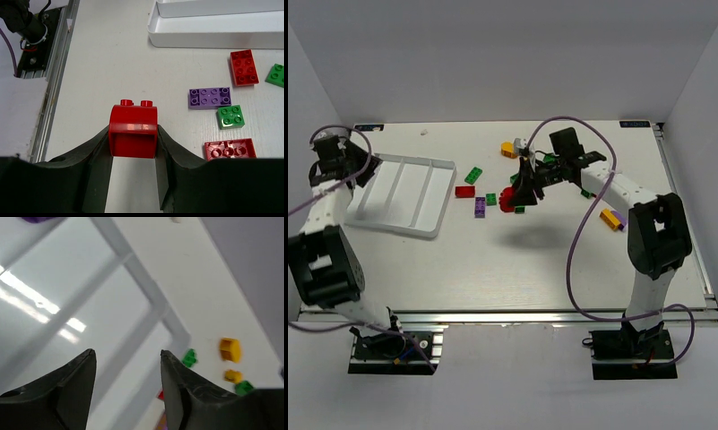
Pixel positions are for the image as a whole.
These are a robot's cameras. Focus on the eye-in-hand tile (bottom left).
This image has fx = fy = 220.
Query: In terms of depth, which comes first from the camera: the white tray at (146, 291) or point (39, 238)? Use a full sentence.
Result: Comparing the white tray at (146, 291) with point (39, 238), the nearer to the camera is point (39, 238).
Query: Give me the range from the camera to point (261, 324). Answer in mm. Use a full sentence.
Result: From the viewpoint of this photo, point (261, 324) is 648 millimeters away.
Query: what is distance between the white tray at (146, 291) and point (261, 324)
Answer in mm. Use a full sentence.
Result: The distance of the white tray at (146, 291) from point (261, 324) is about 455 millimeters.
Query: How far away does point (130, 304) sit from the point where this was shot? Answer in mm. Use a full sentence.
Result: Point (130, 304) appears at a camera distance of 337 millimeters.
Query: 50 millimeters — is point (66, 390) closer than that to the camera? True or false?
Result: False
